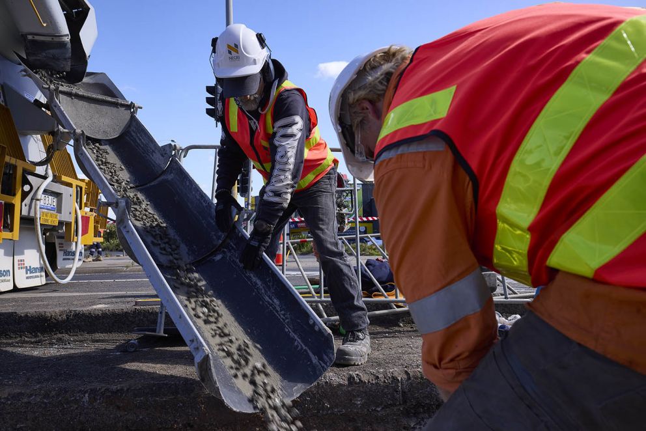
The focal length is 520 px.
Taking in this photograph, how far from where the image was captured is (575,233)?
1.04 meters

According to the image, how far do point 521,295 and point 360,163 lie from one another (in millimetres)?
3177

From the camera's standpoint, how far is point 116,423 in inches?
112

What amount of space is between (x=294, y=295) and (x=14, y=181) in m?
3.50

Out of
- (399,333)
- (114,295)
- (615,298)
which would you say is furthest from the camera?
(114,295)

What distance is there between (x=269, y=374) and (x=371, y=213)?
35.3ft

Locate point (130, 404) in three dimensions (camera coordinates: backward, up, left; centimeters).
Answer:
(-284, -104, 106)

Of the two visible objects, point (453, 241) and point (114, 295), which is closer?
point (453, 241)

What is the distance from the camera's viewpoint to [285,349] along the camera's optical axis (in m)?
3.20

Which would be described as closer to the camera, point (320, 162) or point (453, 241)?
point (453, 241)

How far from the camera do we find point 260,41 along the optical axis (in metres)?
3.70

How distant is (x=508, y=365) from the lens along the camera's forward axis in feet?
3.73

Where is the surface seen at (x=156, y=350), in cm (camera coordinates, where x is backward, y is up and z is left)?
(-379, -99, 122)

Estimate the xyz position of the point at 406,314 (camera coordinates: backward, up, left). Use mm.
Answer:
(-4641, -892, -751)

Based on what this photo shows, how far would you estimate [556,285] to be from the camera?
1107 mm

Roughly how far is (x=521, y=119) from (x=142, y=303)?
15.3ft

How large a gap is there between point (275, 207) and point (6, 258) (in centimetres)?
379

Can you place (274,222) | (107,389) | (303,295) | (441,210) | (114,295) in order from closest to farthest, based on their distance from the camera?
(441,210) < (107,389) < (274,222) < (303,295) < (114,295)

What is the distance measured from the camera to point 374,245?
492cm

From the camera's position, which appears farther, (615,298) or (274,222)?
(274,222)

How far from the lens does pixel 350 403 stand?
2959 millimetres

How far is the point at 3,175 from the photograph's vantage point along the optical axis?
5035mm

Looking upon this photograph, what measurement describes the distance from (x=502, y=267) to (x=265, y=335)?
2260 millimetres
